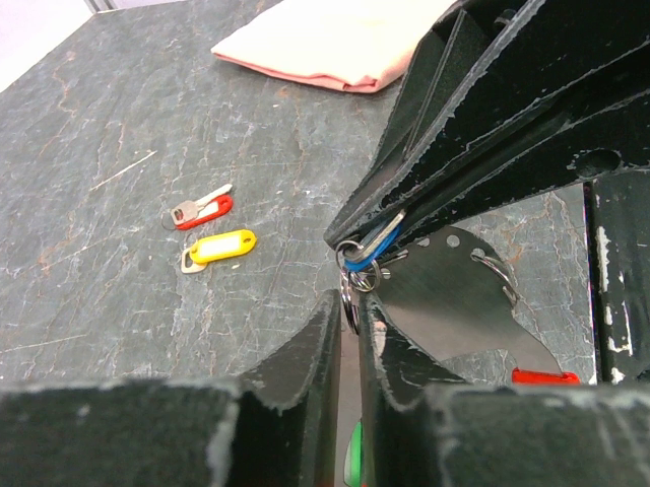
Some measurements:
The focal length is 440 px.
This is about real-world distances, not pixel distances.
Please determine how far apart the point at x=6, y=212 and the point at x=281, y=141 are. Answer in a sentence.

Measured point to point, the point at x=6, y=212 and the point at x=281, y=141 are 26.8 centimeters apart.

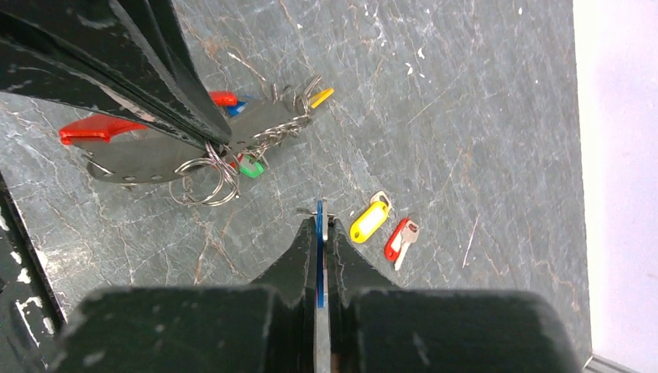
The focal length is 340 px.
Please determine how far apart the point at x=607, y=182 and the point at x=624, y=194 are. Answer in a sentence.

Measured point to point, the point at x=607, y=182 and the point at x=624, y=194 are 3.0 centimeters apart.

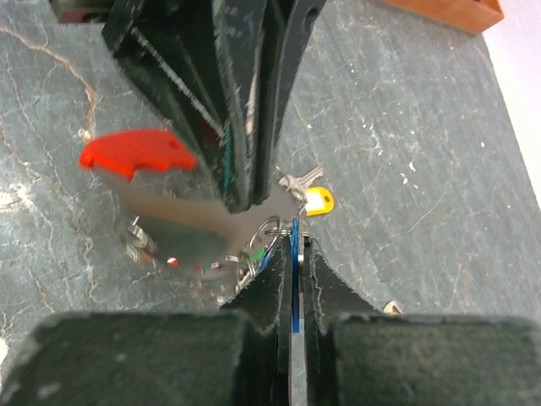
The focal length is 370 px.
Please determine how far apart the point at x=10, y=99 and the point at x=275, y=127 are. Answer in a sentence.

Measured point to point, the point at x=10, y=99 and the point at x=275, y=127 are 14.1 centimeters apart.

